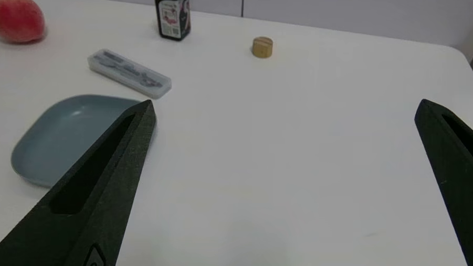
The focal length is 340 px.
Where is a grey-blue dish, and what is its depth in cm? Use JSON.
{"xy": [75, 121], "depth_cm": 40.7}
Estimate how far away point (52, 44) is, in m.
0.533
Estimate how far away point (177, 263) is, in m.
0.301
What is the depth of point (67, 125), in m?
0.402
